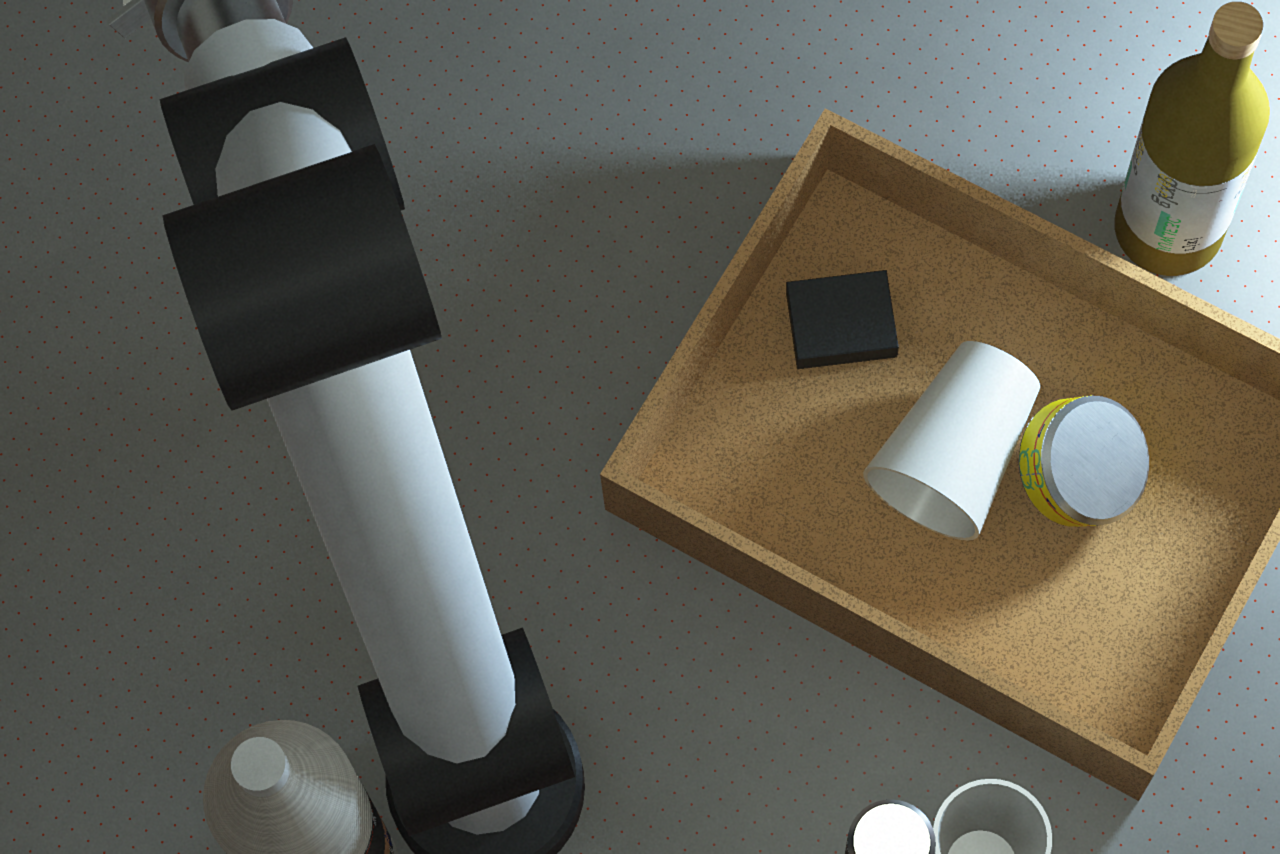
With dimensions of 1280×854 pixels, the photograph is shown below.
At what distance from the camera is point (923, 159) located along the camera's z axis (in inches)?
78.11

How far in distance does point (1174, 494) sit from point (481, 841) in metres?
0.516

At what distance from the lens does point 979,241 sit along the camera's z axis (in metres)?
2.031

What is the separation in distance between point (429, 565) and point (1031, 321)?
0.614 metres

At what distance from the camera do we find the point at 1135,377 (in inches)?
78.89

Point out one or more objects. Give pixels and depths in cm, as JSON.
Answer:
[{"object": "can", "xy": [1084, 461], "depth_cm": 192.7}, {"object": "bottle", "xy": [290, 795], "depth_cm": 164.2}]

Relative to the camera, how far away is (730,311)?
1.997 metres

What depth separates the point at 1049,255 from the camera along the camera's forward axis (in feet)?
6.527

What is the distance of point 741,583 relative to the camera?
1966 mm

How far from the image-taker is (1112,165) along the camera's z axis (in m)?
2.060

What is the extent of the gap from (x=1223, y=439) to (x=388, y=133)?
61.7cm

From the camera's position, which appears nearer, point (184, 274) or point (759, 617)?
point (184, 274)

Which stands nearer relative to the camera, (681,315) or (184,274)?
(184,274)

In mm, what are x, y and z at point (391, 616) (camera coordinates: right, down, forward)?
(-133, 102, 1589)

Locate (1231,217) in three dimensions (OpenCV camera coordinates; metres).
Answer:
(0.396, -0.140, 1.980)

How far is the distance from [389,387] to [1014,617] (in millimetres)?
652

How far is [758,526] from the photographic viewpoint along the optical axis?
1.977 m
